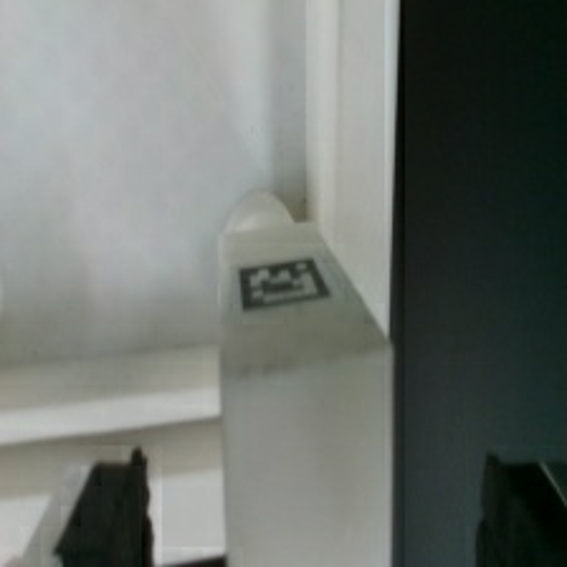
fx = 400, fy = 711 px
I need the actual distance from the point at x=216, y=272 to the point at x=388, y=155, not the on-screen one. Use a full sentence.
The distance from the point at x=216, y=272 to the point at x=388, y=155 is 0.073 m.
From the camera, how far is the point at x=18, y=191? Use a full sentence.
The point at x=18, y=191 appears at a camera distance of 0.150 m.
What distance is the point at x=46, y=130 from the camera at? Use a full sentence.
The point at x=46, y=130 is at a depth of 0.149 m.
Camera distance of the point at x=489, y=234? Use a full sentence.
The distance from the camera to the point at x=489, y=234 is 0.183 m.
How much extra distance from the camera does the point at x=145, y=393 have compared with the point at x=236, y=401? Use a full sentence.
The additional distance from the camera to the point at x=145, y=393, beyond the point at x=236, y=401, is 0.075 m.
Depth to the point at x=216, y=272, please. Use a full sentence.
Measured from the camera, the point at x=216, y=272 is 0.165 m away.
